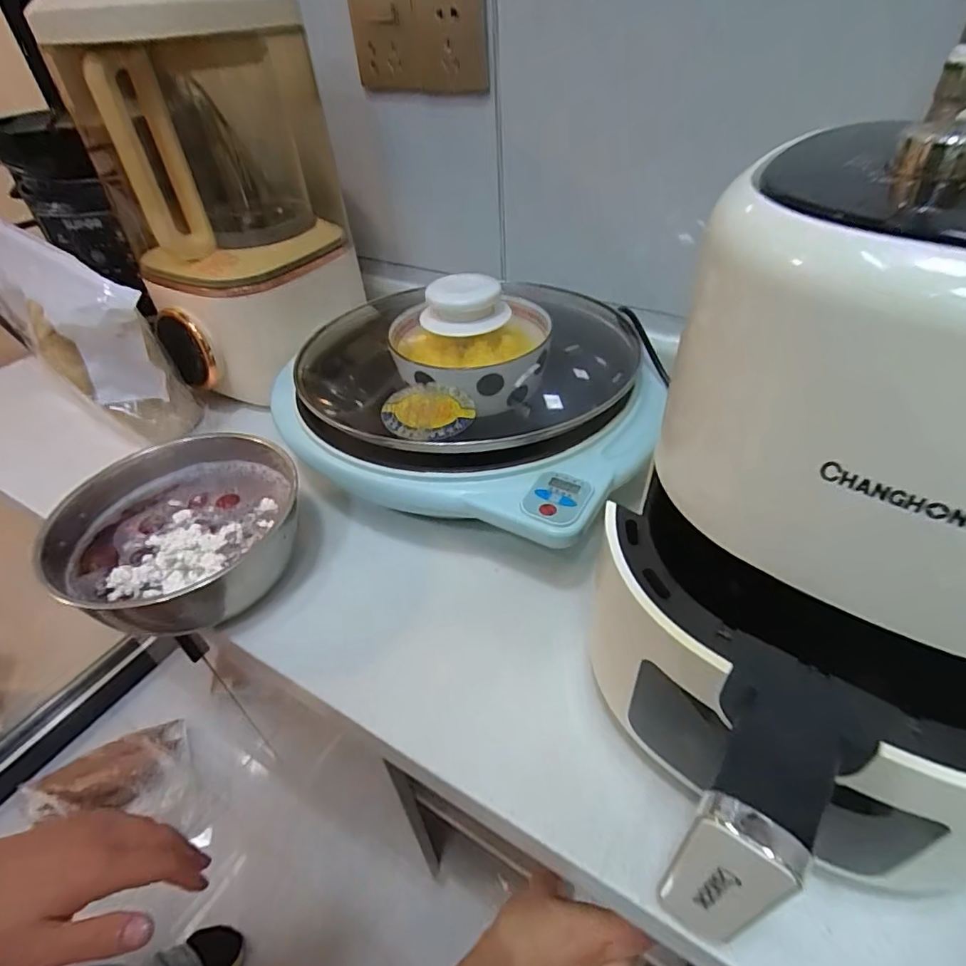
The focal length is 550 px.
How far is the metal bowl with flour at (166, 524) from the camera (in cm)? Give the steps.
Opposite edges: (38, 536), (296, 536)
Actual size ≈ 21.6 cm
Size in pixels = 296 − 38 = 258 px
Distance from the camera = focal length × actual size / size in pixels = 550 × 21.6 / 258 = 46.0 cm
